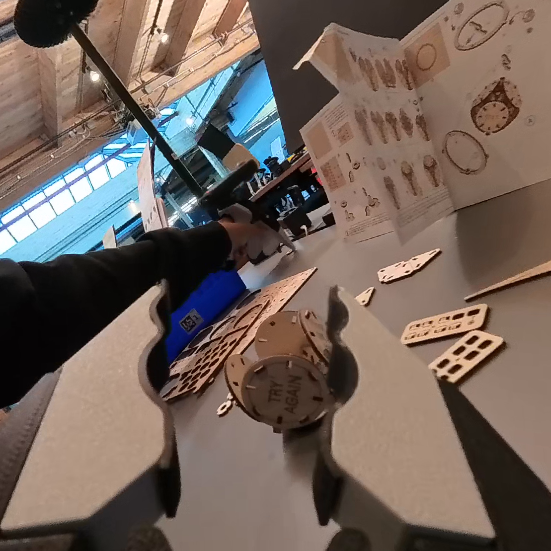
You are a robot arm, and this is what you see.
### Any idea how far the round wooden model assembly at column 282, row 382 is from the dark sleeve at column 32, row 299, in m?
0.391

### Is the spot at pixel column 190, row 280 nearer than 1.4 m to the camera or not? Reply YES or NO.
YES.

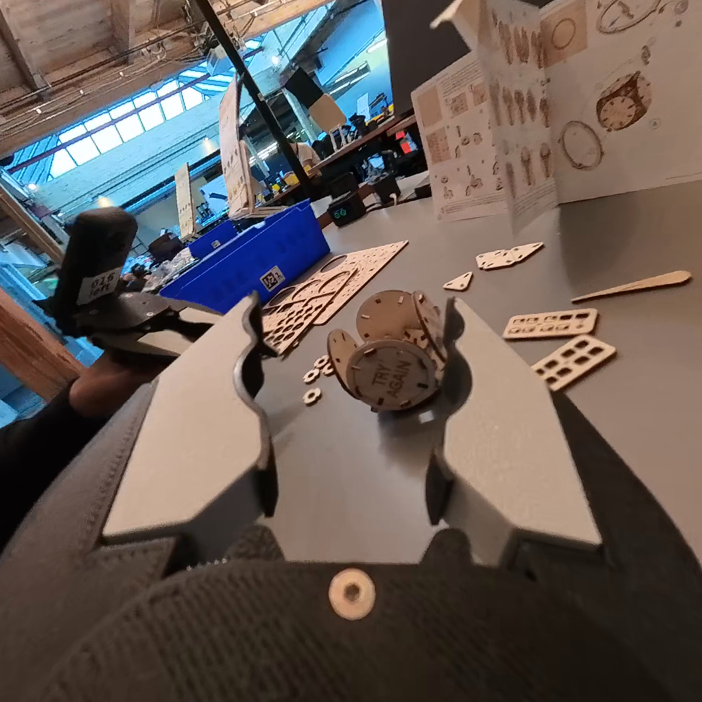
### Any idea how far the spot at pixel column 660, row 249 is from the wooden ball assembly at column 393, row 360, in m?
0.196

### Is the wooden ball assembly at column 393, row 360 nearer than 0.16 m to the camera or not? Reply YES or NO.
NO.

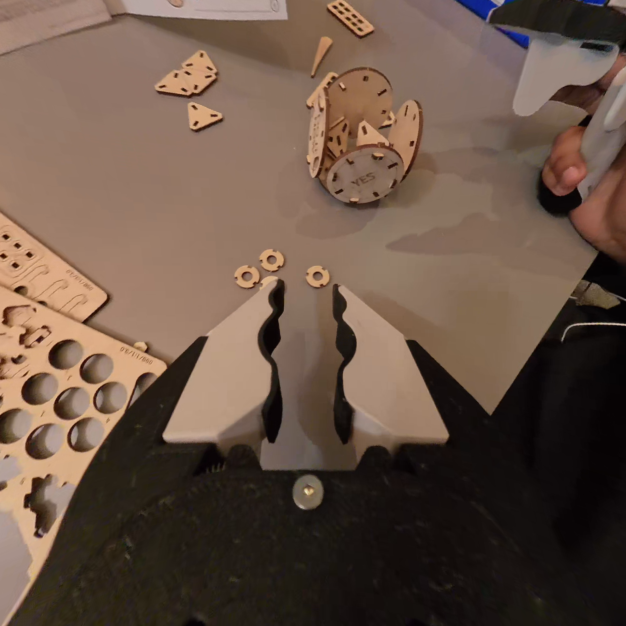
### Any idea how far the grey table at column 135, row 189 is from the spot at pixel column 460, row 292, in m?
0.262

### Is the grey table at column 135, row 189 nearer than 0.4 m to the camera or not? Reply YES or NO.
YES.

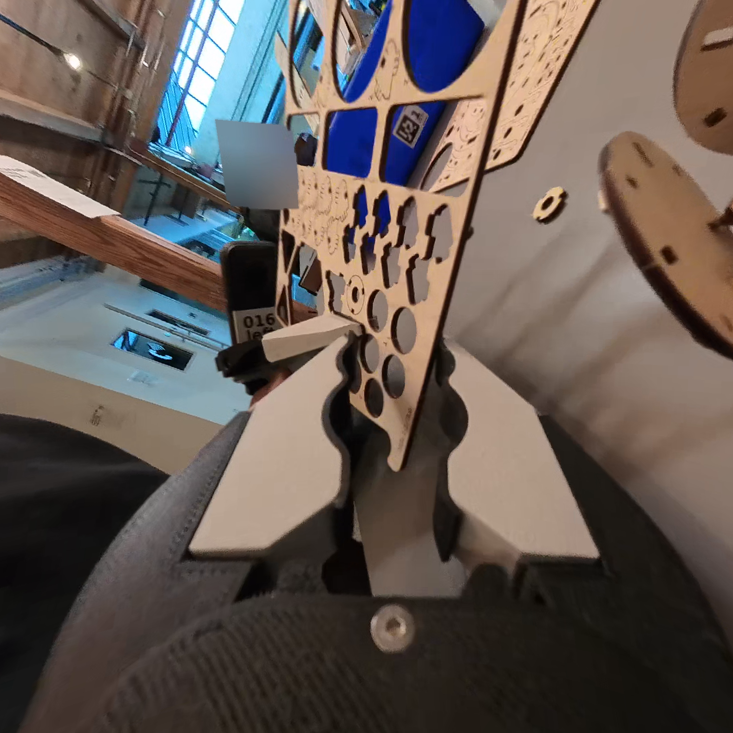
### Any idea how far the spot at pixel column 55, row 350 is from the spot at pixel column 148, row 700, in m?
4.993

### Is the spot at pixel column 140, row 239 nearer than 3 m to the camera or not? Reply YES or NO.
YES.

